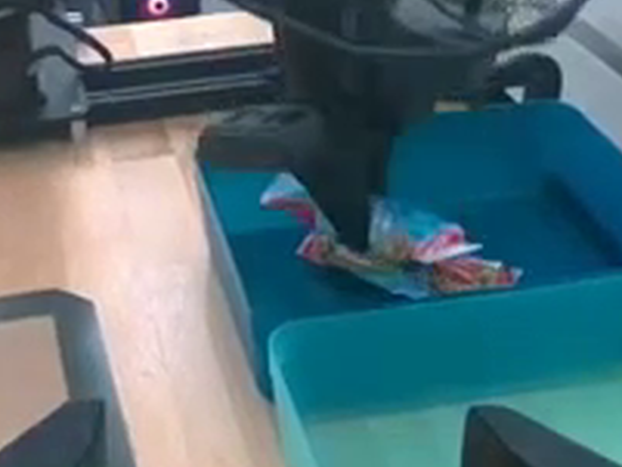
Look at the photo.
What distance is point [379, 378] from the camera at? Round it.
0.52 m
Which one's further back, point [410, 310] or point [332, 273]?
point [332, 273]
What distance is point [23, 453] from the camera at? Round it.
0.09 m
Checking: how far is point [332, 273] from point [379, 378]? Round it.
0.12 m
